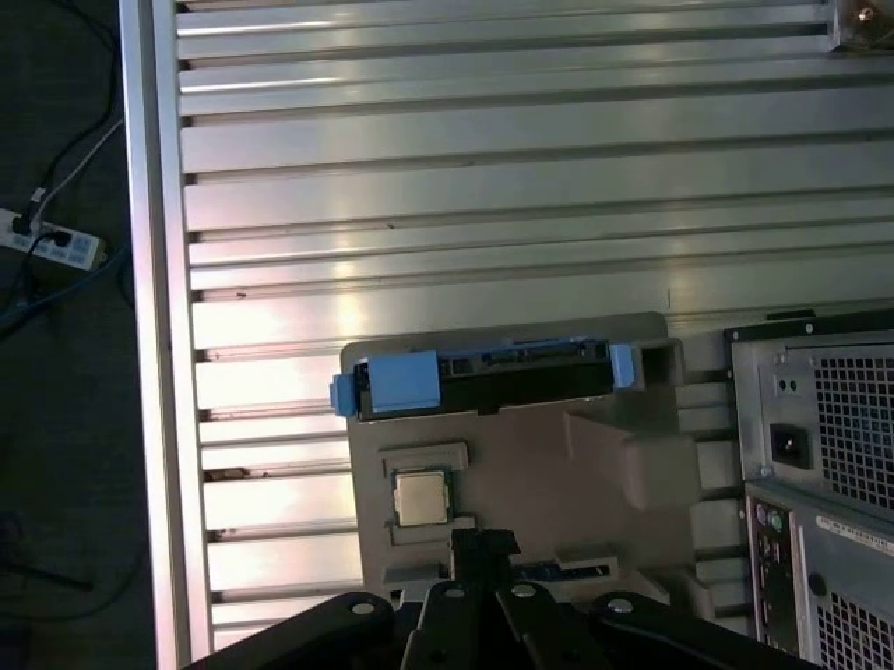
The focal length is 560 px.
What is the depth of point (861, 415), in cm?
27.7
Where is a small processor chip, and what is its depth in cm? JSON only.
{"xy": [421, 494], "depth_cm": 34.7}
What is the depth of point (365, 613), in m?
0.10
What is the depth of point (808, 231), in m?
0.38
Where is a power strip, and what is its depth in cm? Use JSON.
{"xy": [52, 249], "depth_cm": 118.2}
